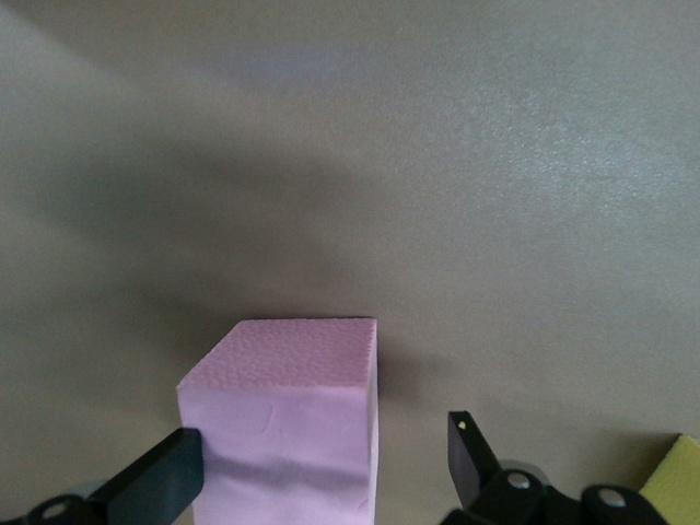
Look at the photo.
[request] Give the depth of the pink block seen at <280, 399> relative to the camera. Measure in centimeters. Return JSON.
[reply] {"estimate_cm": 12.6}
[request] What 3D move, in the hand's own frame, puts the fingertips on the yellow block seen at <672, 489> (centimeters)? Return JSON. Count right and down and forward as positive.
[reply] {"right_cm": 14.4, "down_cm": 3.5, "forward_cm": 0.6}
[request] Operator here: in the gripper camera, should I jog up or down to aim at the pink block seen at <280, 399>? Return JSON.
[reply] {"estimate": "up"}
